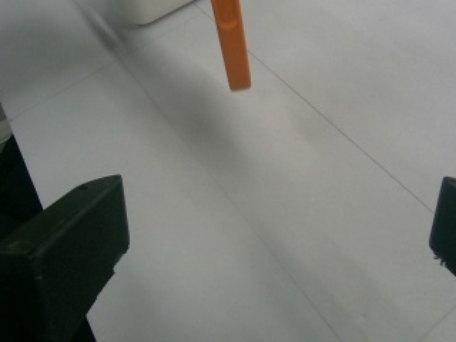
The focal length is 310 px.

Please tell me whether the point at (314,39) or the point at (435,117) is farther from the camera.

point at (314,39)

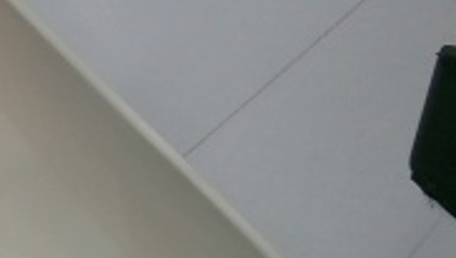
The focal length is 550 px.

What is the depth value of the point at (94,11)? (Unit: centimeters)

26.4

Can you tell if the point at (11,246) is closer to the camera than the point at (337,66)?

yes

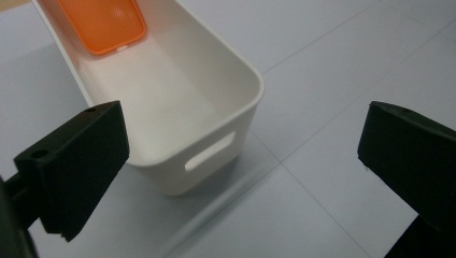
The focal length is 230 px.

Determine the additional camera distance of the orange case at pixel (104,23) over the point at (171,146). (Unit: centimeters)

4.6

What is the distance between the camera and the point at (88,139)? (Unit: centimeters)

6.8

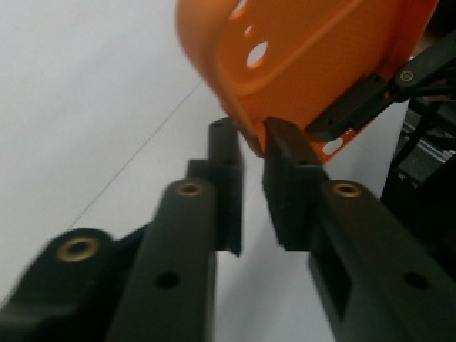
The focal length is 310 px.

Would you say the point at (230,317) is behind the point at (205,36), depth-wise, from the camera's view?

yes

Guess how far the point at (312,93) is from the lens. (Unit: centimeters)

13.3

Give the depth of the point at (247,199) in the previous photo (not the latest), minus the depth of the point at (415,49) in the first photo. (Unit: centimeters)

-3.7

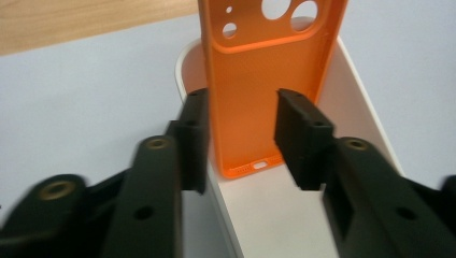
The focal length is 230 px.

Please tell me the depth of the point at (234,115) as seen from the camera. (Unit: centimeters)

15.4

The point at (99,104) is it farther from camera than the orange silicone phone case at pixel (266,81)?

yes

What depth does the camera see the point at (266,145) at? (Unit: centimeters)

18.8

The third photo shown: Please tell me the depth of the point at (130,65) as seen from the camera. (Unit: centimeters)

27.2

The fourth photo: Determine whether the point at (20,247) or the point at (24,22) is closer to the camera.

point at (20,247)

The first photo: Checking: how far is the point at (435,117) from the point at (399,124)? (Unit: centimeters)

2.6

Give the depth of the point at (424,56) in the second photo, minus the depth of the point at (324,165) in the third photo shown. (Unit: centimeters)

7.7

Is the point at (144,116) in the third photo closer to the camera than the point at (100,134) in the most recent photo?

no

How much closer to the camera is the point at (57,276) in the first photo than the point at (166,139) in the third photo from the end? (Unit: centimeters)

16.4

